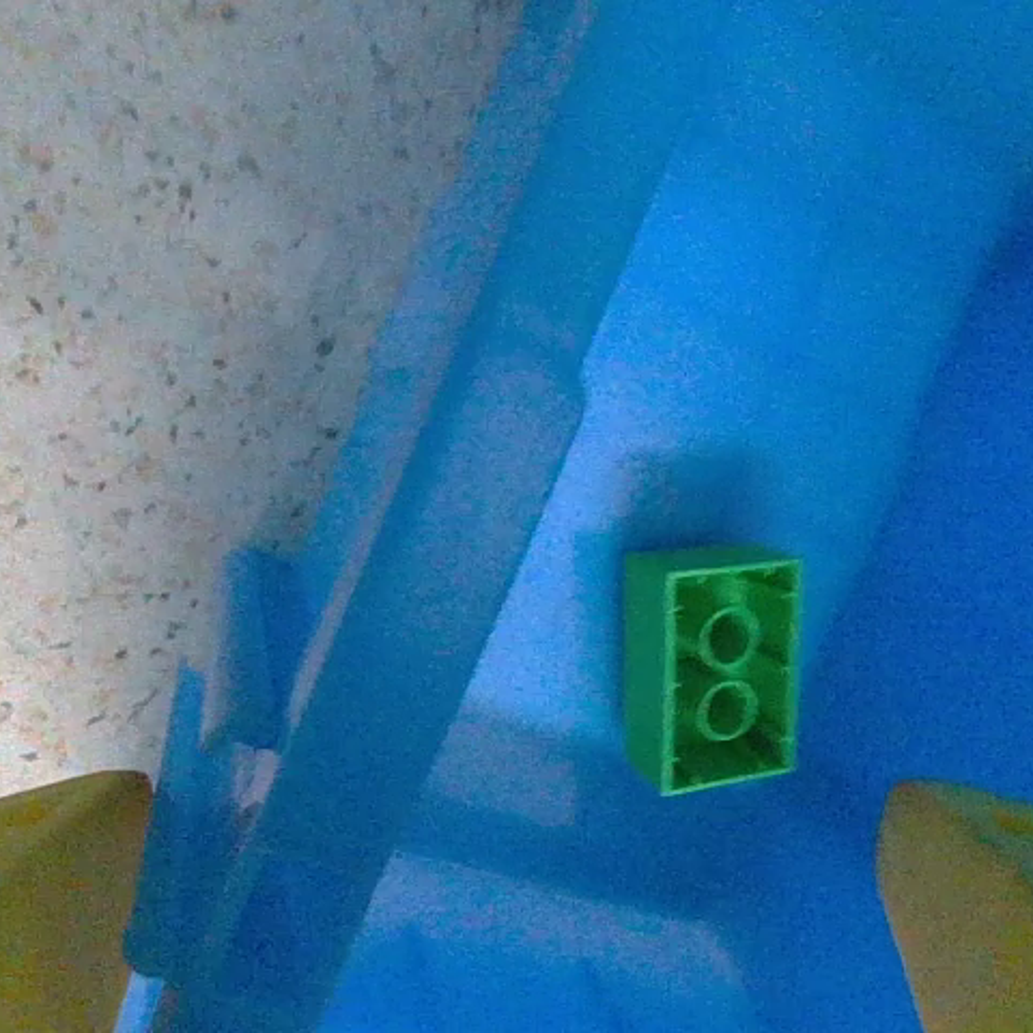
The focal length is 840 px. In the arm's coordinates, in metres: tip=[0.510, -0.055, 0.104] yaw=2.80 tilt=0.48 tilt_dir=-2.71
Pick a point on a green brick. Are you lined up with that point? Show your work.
Green brick: at (709, 612)
Where the gripper would land: (374, 624)
Error right in the picture ≈ 0.068 m
Error up in the picture ≈ 0.001 m
Picture right, in the arm's axes = (cos(yaw), sin(yaw)) = (cos(2.80), sin(2.80)) = (-0.942, 0.335)
Picture up, in the arm's axes = (-sin(yaw), cos(yaw)) = (-0.335, -0.942)
Move = error right · picture right + error up · picture up = 0.068 · (-0.942, 0.335) + 0.001 · (-0.335, -0.942) = (-0.064, 0.022) m
Goal = tip + move = (0.510, -0.055) + (-0.064, 0.022) = (0.446, -0.033) m
Length of the move = √((-0.064)² + 0.022²) = 0.068 m
Lined up (within 0.02 m)? 0.068 ≥ 0.02, so no
